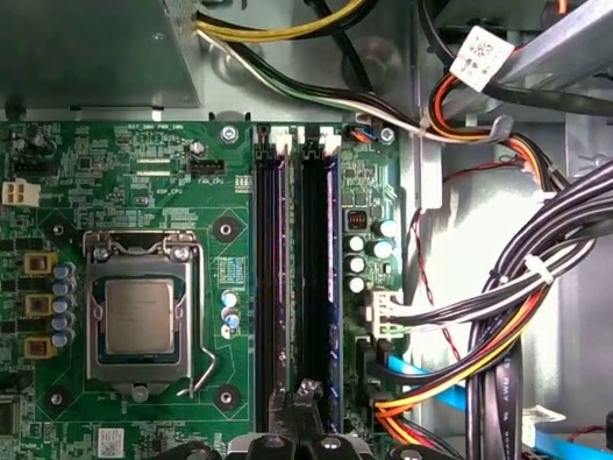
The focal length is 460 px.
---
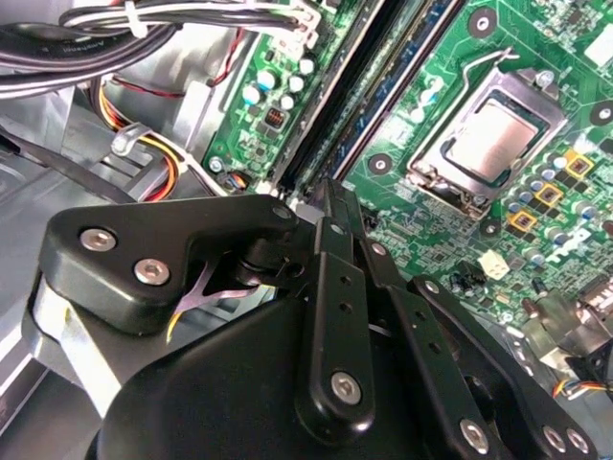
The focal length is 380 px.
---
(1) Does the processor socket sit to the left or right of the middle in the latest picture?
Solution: Right
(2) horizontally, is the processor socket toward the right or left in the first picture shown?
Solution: Left
